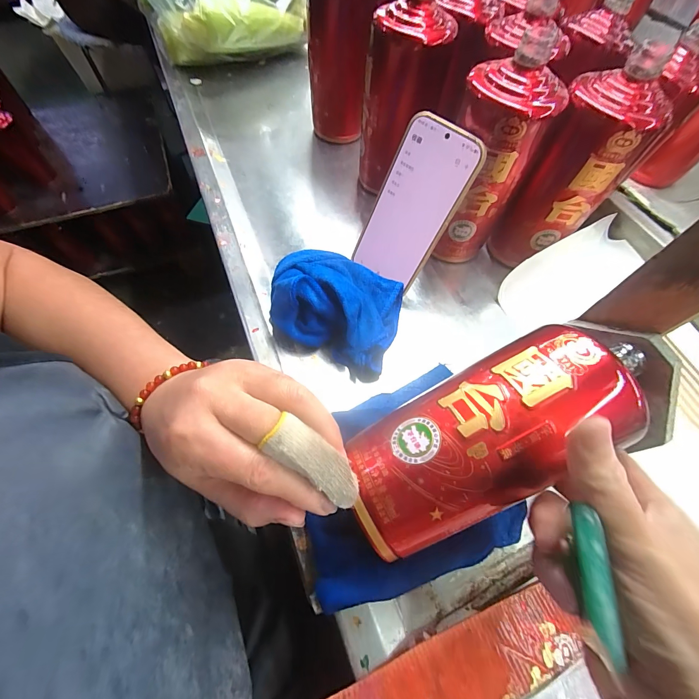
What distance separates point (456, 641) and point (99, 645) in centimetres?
20.8

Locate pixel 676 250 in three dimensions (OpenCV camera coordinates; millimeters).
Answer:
(181, -55, 182)

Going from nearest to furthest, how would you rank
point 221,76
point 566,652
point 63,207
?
point 566,652 < point 221,76 < point 63,207

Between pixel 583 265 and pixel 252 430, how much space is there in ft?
1.454

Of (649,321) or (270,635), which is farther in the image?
(270,635)

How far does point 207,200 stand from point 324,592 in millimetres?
436

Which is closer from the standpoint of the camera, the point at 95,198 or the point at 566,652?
the point at 566,652

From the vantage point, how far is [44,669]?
126 millimetres

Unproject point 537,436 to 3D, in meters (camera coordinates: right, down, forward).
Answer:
(0.098, 0.045, 0.171)

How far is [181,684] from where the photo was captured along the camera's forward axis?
16.4 cm

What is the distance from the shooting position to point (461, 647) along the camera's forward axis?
0.219 m

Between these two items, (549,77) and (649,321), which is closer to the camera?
(649,321)

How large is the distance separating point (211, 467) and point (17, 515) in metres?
0.080

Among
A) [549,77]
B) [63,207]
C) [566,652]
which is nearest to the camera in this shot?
[566,652]

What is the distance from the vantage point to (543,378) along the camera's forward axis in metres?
0.178

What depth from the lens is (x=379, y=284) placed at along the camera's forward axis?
0.340 metres

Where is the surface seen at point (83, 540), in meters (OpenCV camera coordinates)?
(-0.129, 0.093, 0.160)

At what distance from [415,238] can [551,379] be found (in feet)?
0.653

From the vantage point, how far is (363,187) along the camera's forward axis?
44.8 cm

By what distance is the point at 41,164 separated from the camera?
0.876 meters

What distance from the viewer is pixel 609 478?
14.1cm

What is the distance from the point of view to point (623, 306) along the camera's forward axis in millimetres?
215

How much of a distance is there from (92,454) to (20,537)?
4.6 cm
